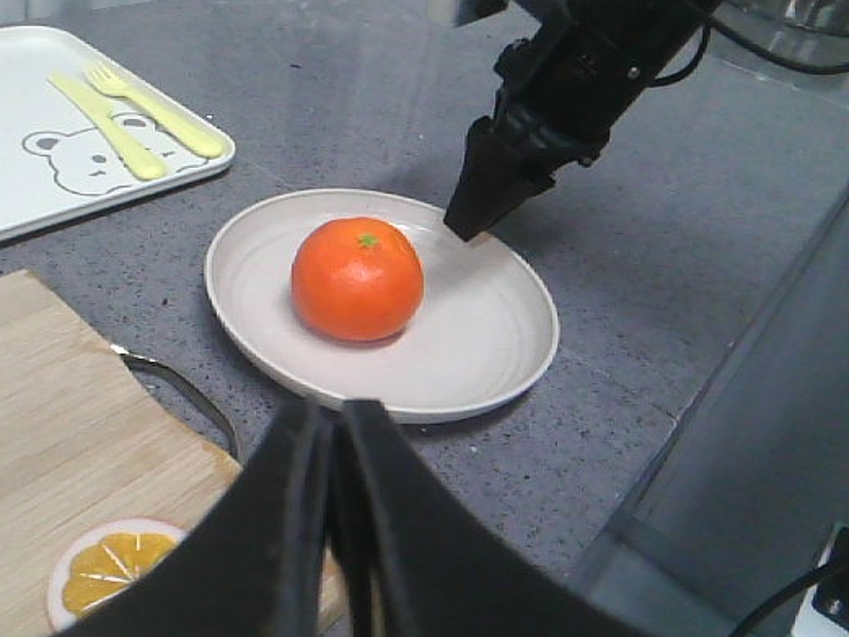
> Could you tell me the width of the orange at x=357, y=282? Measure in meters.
0.071
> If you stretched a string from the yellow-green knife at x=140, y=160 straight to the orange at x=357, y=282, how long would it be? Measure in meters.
0.215
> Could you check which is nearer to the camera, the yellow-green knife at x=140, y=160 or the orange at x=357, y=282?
orange
